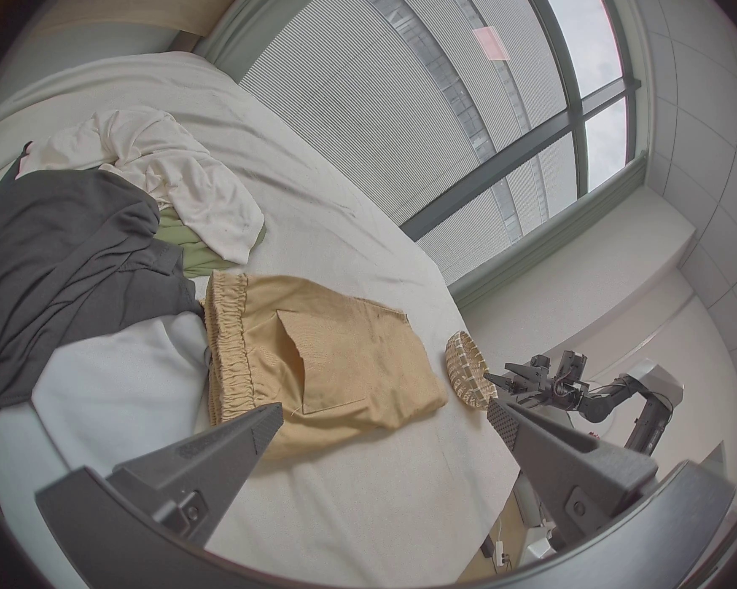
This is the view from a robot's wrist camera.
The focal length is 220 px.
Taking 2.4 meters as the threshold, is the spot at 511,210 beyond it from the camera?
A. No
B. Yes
A. No
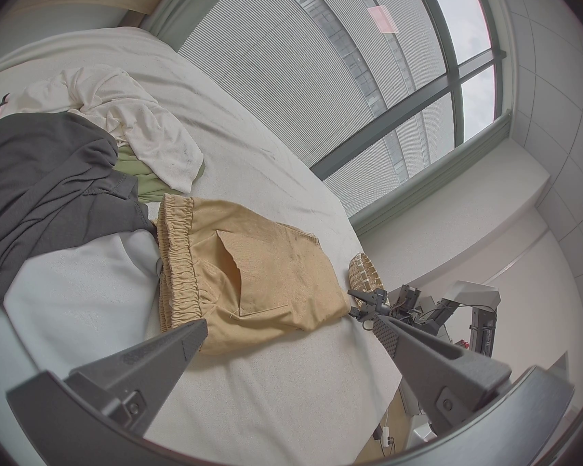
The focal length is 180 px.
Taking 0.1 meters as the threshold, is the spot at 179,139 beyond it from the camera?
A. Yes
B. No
A. Yes
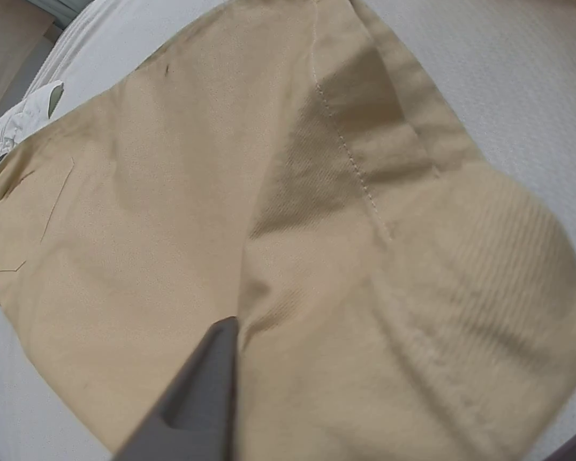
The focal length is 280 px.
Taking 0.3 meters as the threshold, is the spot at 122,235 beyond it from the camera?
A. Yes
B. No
B. No
